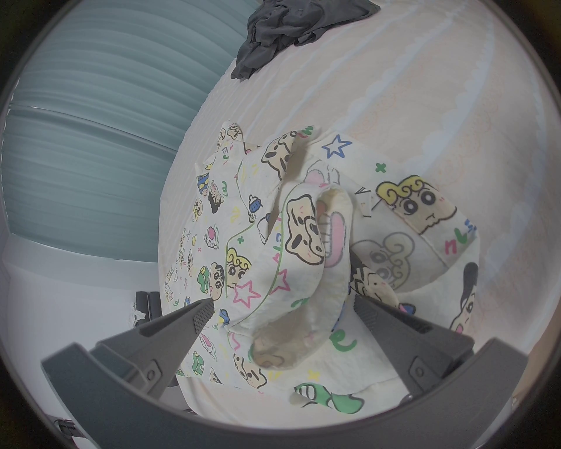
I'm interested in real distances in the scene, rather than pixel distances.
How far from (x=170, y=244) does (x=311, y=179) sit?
0.56m

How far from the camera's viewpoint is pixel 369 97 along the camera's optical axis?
0.333 feet

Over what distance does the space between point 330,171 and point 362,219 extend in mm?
49

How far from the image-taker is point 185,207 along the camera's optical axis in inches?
15.81

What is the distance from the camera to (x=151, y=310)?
1.34 meters

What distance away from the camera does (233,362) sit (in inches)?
5.38

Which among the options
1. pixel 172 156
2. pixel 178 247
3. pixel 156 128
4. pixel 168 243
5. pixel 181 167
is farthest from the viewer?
pixel 172 156

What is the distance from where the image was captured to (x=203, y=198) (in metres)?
0.27

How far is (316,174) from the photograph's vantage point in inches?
4.96

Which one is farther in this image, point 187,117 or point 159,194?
point 159,194

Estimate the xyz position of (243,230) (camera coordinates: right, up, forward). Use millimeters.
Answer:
(-41, -7, 167)

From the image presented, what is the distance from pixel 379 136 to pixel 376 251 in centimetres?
8.8

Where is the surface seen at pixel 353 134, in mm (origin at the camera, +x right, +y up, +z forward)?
(62, 77, 109)

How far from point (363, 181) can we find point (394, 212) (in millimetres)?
31

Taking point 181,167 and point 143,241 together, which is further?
point 143,241

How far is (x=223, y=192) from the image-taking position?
0.20 meters

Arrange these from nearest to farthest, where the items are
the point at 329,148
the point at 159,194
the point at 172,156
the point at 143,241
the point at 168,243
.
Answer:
the point at 329,148 → the point at 168,243 → the point at 172,156 → the point at 159,194 → the point at 143,241

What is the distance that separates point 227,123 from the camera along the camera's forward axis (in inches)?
10.15

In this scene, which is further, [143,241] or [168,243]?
[143,241]

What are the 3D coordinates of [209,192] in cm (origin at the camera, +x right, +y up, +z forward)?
(-12.4, 5.6, 24.6)

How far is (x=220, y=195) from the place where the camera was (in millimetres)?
225

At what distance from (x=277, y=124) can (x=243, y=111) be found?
0.16m

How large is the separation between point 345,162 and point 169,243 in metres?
0.61
